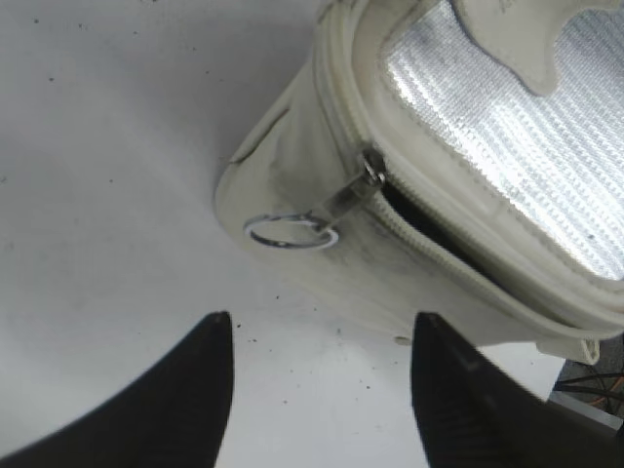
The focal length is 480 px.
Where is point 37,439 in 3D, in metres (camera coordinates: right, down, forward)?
(-0.113, 0.091, 0.200)

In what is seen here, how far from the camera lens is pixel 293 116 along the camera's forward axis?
0.153 meters

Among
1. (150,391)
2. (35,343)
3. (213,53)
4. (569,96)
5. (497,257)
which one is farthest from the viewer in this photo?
(213,53)

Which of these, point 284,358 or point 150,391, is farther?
point 284,358

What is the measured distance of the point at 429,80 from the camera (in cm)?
14.1

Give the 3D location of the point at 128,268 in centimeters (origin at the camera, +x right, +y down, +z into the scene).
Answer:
(-8.7, 2.4, 22.8)

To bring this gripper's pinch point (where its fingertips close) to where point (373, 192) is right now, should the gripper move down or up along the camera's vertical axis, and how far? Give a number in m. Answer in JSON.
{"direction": "up", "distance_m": 0.039}

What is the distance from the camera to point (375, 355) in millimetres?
266

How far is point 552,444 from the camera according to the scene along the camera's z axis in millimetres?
67

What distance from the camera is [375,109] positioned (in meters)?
0.129

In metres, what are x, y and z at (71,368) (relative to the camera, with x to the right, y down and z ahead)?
(-0.104, 0.065, 0.210)

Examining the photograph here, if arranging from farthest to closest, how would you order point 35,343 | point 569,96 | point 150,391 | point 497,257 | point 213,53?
point 213,53
point 35,343
point 569,96
point 497,257
point 150,391

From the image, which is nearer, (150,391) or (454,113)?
(150,391)

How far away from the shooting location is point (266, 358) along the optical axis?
0.243 m

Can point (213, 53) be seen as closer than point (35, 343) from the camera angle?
No

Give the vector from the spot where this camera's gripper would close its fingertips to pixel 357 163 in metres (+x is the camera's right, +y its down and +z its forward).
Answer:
(0.010, -0.046, 0.008)

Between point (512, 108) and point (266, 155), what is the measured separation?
0.278ft

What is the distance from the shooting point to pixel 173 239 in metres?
0.239

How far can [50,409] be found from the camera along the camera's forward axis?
204 mm

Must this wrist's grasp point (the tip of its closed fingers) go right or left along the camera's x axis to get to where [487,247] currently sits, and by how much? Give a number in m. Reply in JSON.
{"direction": "right", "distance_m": 0.047}

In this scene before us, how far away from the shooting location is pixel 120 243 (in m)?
0.230

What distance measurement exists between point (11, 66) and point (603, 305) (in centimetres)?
26.4

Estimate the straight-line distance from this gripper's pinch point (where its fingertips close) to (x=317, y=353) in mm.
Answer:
139

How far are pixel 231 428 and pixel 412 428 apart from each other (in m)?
0.101

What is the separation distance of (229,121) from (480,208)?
0.543 feet

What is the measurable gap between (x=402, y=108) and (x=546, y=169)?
5.5 centimetres

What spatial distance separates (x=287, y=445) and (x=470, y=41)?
7.77 inches
